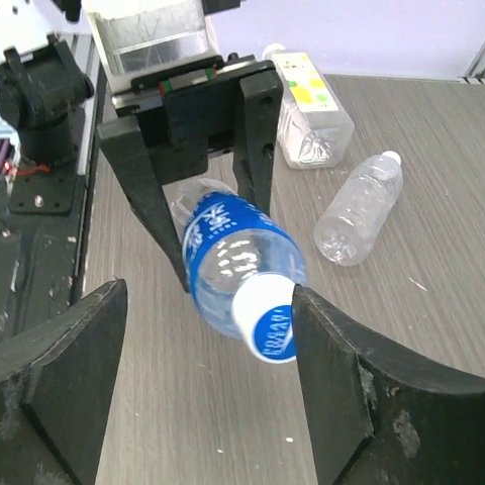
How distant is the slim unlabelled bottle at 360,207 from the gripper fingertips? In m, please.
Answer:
0.360 m
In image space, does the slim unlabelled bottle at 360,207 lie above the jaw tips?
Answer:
yes
